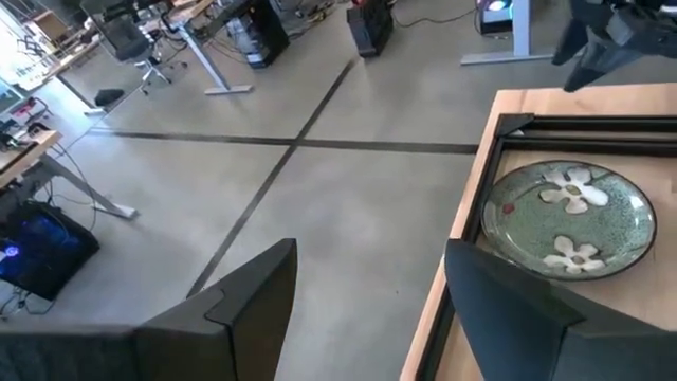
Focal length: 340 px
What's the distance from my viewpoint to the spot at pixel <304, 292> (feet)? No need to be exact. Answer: 5 ft.
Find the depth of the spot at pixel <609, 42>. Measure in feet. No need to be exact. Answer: 1 ft.
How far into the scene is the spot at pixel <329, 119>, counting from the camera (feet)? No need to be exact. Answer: 8 ft.
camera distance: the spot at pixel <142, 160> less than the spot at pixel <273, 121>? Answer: No.
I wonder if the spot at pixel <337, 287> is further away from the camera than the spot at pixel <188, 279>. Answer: No.
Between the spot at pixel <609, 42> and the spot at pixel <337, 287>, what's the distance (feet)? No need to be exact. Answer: 4 ft.
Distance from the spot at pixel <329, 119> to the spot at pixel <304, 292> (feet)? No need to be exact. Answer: 4 ft.
